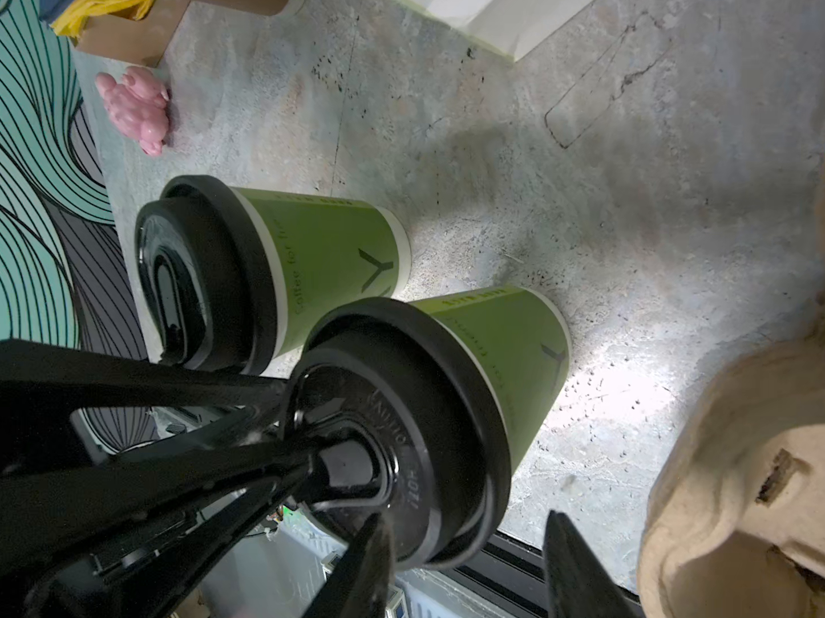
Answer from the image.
- left/right shift for the black lid at (x=387, y=371) (cm; use signs: + is right): -2.0
- the black lid at (x=387, y=371) vert. offset from the tool axis, wrist cam (cm; count down as positive): -2.7
- the black lid at (x=387, y=371) ahead of fingertips along the tool axis (cm): 2.6
